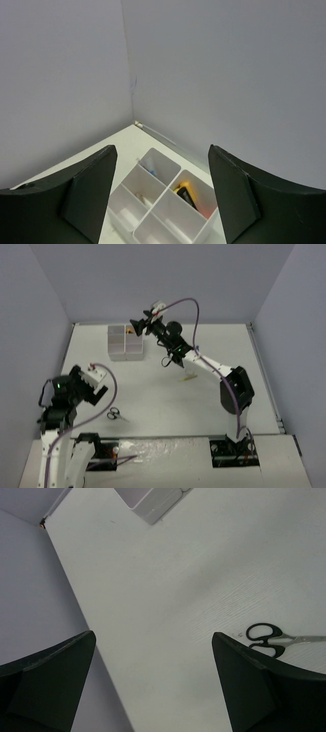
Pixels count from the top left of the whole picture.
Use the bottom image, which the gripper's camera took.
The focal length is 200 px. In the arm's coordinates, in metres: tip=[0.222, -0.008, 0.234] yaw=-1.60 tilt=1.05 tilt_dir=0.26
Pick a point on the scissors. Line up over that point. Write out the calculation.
Scissors: pixel (266, 638)
Spot straight below the gripper: (216, 634)
Offset right in the image ≈ 0.078 m
Offset up in the image ≈ -0.006 m
Image right, in the arm's axes = (cos(yaw), sin(yaw)) = (cos(-1.60), sin(-1.60)) = (-0.029, -1.000)
Image up, in the arm's axes = (-sin(yaw), cos(yaw)) = (1.000, -0.029)
Move = offset right · image right + offset up · image up = 0.078 · (-0.029, -1.000) + (-0.006) · (1.000, -0.029) = (-0.008, -0.078) m
Goal = tip + move = (0.222, -0.008) + (-0.008, -0.078) = (0.214, -0.086) m
Distance to move = √((-0.008)² + (-0.078)²) = 0.078 m
Lined up before the move (within 0.02 m)? 0.078 ≥ 0.02, so no
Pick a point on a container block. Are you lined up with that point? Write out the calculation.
Container block: pixel (153, 503)
Spot straight below the gripper: (216, 634)
Offset right in the image ≈ -0.099 m
Offset up in the image ≈ 0.244 m
Image right, in the arm's axes = (cos(yaw), sin(yaw)) = (cos(-1.60), sin(-1.60)) = (-0.029, -1.000)
Image up, in the arm's axes = (-sin(yaw), cos(yaw)) = (1.000, -0.029)
Move = offset right · image right + offset up · image up = -0.099 · (-0.029, -1.000) + 0.244 · (1.000, -0.029) = (0.247, 0.092) m
Goal = tip + move = (0.222, -0.008) + (0.247, 0.092) = (0.469, 0.084) m
Distance to move = √(0.247² + 0.092²) = 0.264 m
Lined up (within 0.02 m)? 0.264 ≥ 0.02, so no
